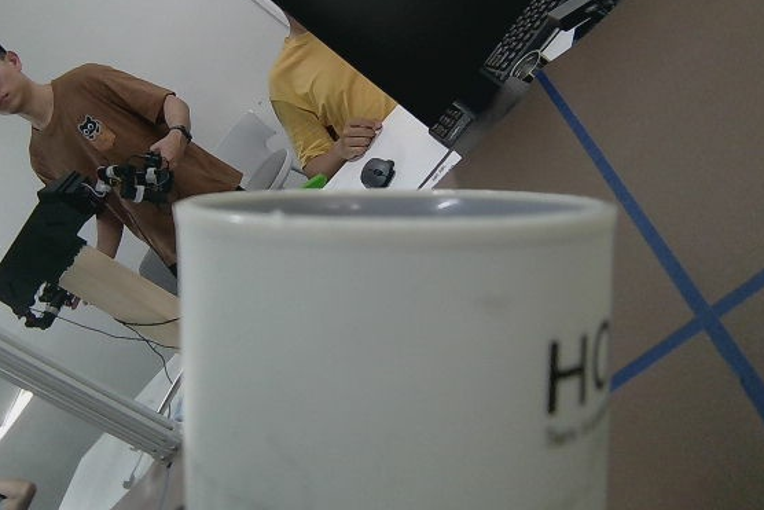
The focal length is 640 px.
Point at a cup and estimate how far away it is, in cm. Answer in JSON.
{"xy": [393, 351], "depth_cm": 10.6}
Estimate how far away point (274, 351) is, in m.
0.11
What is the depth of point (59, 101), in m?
2.06
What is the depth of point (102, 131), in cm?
203.1
